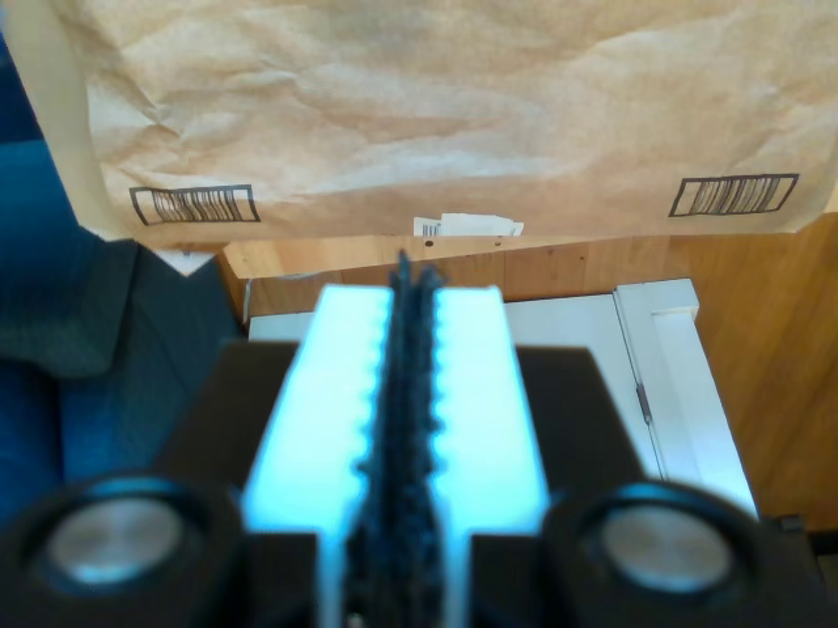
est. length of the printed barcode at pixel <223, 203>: 7.4 cm.
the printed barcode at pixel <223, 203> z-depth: 51.0 cm.
